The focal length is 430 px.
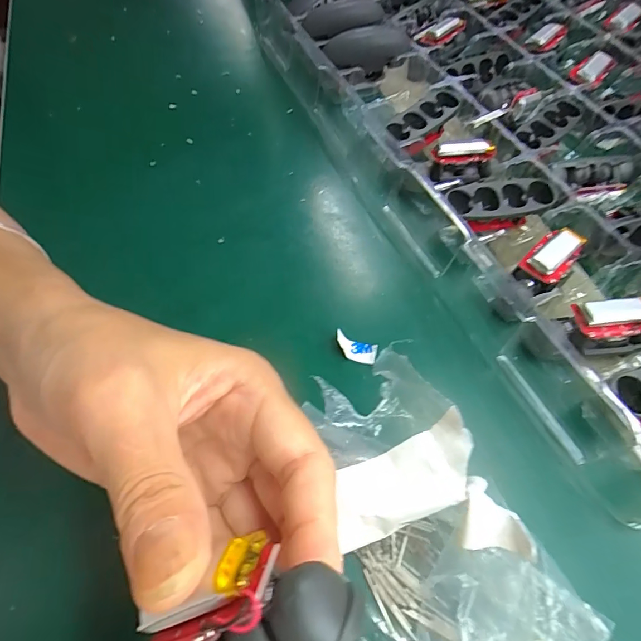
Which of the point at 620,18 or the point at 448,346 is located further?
the point at 620,18

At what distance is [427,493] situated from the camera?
15.1cm

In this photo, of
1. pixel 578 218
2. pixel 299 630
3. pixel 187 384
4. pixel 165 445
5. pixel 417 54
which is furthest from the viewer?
pixel 417 54

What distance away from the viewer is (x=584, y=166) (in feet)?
0.854

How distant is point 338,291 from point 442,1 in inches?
11.65

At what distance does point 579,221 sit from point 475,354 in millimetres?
92

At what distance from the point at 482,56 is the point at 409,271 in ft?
0.620

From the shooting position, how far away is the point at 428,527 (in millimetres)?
186

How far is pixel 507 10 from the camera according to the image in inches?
13.90

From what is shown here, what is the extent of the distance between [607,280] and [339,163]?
17.8cm

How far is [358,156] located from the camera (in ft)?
0.976

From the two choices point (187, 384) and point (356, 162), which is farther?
point (356, 162)

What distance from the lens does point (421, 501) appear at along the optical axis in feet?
0.494

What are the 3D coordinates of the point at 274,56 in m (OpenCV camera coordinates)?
(-0.041, -0.233, 0.380)

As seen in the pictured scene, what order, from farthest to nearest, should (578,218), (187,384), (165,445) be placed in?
1. (578,218)
2. (187,384)
3. (165,445)

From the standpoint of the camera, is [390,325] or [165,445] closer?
[165,445]

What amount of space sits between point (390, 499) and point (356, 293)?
12.9cm

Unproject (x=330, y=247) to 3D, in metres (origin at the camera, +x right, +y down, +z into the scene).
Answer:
(0.006, -0.046, 0.270)

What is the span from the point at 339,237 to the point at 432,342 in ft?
0.286

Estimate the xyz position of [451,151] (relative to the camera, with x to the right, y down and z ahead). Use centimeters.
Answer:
(8.1, -10.4, 26.6)

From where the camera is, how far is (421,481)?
0.507ft

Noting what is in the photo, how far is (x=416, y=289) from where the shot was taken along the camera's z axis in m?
0.254

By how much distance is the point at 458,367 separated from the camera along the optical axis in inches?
9.75
